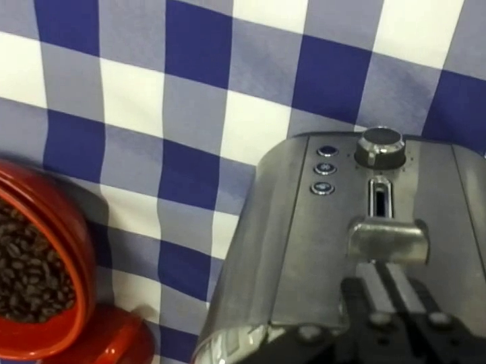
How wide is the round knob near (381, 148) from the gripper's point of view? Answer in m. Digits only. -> 0.024
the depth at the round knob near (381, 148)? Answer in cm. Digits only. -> 24.9
